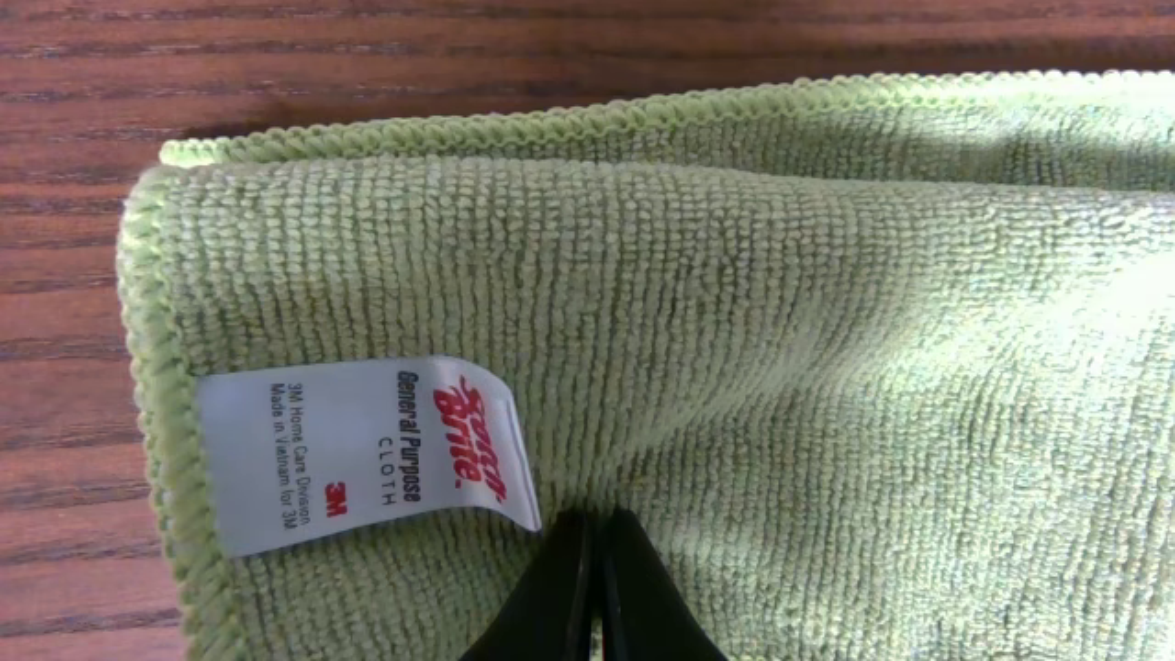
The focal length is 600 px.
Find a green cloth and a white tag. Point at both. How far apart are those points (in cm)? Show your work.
Green cloth: pixel (805, 291), depth ≈ 8.3 cm
White tag: pixel (369, 441), depth ≈ 8.1 cm
Gap in the image plane ≈ 6.3 cm
Depth gap = 8.3 − 8.1 = 0.2 cm
Total distance = √(gap in the image plane² + depth gap²) = √(6.3² + 0.2²) = 6.3 cm
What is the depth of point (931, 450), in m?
0.097
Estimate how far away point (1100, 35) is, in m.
0.100
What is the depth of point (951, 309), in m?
0.088
